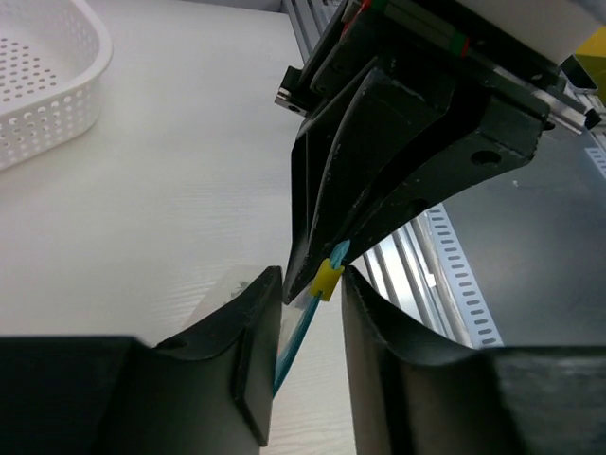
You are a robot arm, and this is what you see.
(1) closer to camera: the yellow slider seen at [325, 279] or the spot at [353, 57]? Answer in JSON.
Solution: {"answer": "spot at [353, 57]"}
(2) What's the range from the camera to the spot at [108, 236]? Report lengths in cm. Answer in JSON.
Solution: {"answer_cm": 34.5}
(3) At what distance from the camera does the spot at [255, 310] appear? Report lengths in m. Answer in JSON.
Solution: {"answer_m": 0.097}
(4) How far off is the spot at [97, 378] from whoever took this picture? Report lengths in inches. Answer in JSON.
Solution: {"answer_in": 1.3}
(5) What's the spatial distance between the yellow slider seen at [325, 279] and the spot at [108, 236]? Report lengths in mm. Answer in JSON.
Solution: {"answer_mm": 283}
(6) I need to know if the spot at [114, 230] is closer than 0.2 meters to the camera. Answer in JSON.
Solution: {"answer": false}
